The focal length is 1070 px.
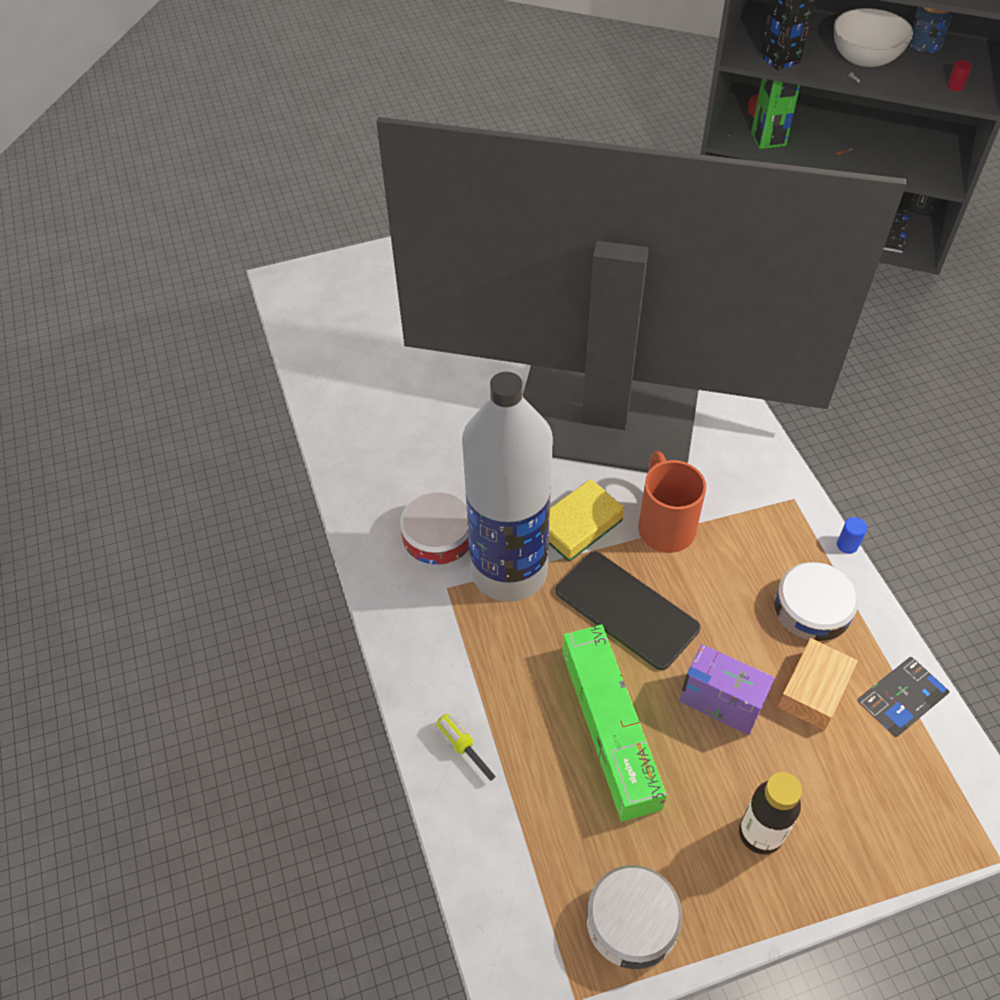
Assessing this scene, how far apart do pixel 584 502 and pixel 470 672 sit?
0.24 m

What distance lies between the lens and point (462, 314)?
1.27 m

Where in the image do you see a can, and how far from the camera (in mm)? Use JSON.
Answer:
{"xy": [435, 528], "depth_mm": 1216}

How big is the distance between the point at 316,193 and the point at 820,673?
2.30m

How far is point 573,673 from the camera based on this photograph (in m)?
1.12

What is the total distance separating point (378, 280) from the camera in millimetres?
1515

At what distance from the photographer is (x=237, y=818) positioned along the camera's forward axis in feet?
6.30

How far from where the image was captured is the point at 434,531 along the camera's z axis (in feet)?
3.98

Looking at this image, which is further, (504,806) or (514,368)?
(514,368)

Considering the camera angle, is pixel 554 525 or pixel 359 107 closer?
pixel 554 525

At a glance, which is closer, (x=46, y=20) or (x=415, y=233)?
(x=415, y=233)

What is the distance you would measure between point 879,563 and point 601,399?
1.17m

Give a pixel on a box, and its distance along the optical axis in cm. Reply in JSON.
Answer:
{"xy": [725, 689], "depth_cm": 106.0}

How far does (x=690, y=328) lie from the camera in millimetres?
1207

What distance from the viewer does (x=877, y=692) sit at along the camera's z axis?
112.3 cm

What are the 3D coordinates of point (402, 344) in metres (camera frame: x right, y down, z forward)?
(-0.131, -0.209, 1.439)

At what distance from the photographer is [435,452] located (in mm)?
1327

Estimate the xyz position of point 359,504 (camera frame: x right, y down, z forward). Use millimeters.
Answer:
(-169, 5, 1281)

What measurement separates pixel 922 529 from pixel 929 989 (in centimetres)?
92.9
